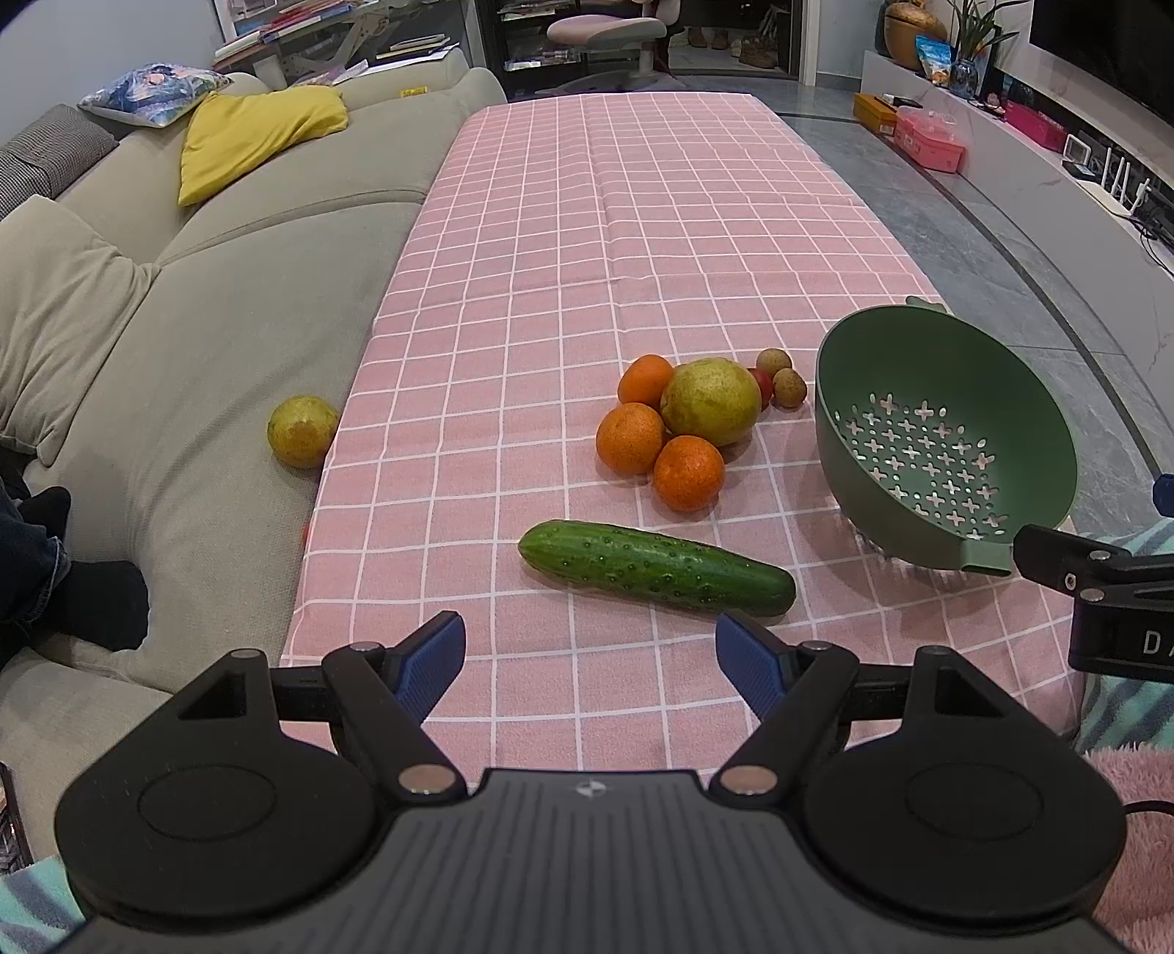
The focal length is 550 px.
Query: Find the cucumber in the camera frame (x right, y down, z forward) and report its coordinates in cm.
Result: (1.9, 3.9, 30.1)
